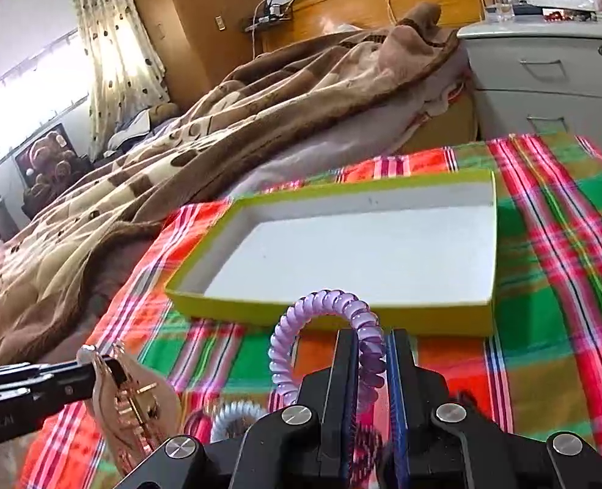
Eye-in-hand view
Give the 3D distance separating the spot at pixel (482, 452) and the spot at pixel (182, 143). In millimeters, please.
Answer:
1258 millimeters
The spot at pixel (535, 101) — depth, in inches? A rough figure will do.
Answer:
28 inches
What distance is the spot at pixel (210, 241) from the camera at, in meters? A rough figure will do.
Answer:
0.39 meters
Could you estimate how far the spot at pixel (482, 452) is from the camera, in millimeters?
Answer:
59 millimeters
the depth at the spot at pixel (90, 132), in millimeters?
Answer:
2167 millimeters
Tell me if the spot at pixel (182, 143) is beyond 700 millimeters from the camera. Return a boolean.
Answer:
True
